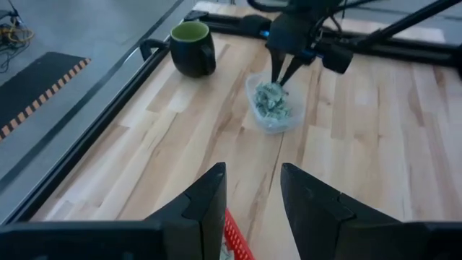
Distance from the fingertips to the tub near <273, 106>: forty centimetres.
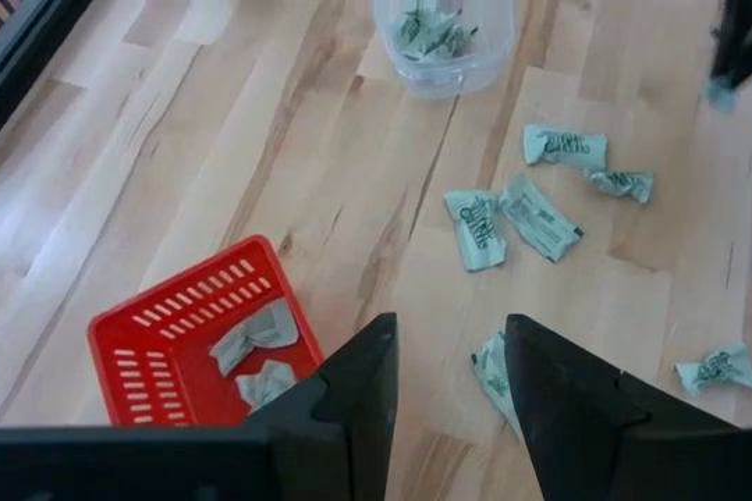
Distance from the fingertips to the red basket near <144, 347>: twenty-five centimetres.
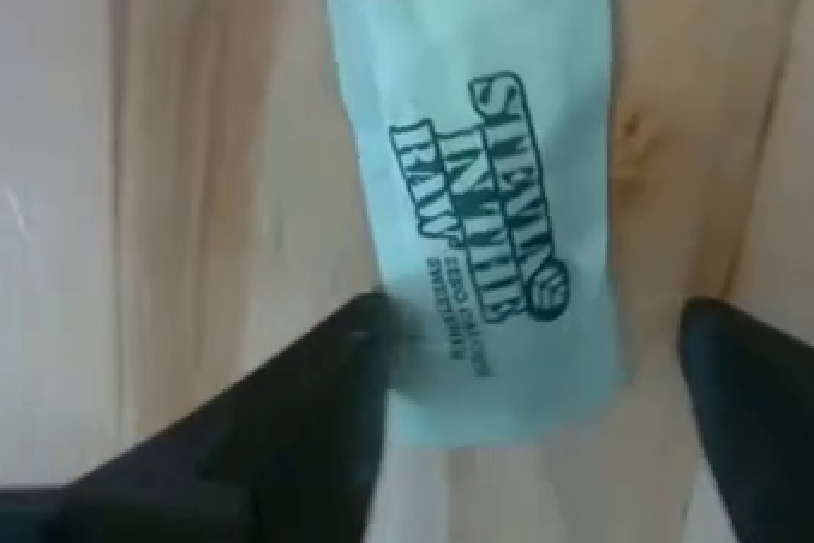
Distance from the fingertips to the printed packet: two centimetres.
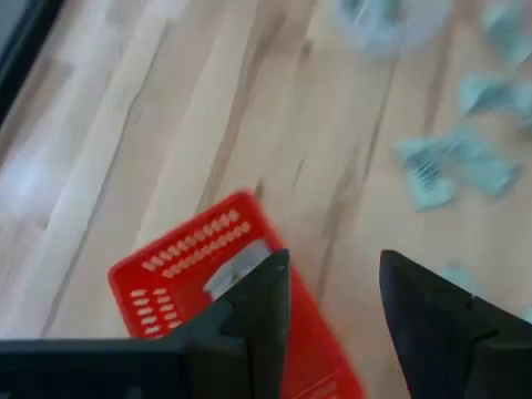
Distance from the fingertips to the basket near <212, 266>: twenty centimetres.
